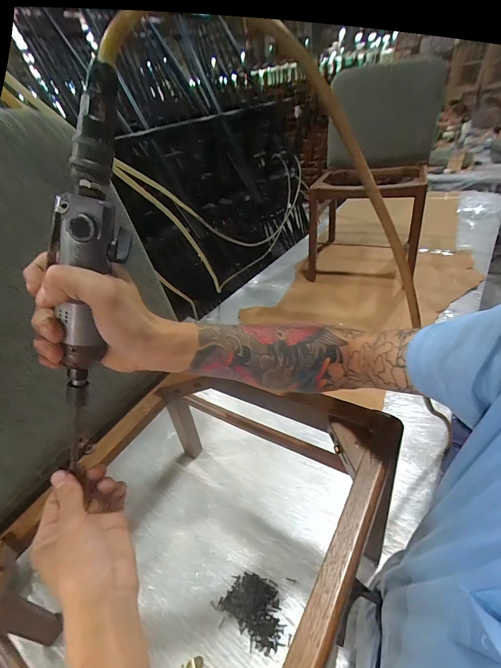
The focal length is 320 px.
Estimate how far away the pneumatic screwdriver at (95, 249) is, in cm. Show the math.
Edge pixels: (116, 74), (70, 465)
True size across the line of sight ~ 30.9 cm
Size in the image = sqrt((116 - 70)**2 + (465 - 74)**2) = 394 px
Depth = focal length * true size / size in the image = 320 * 30.9 / 394 = 25.1 cm
